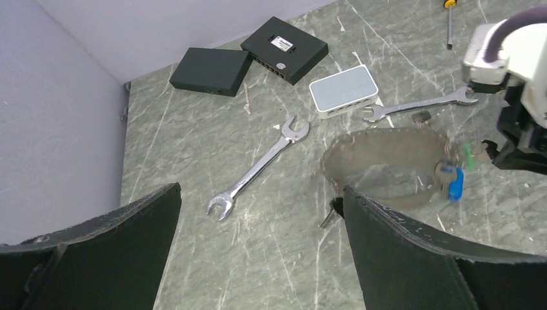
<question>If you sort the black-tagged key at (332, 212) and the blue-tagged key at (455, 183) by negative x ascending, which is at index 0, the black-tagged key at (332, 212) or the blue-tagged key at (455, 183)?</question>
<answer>The blue-tagged key</answer>
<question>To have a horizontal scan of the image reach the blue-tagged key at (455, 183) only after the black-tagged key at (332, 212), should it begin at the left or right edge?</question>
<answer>Left</answer>
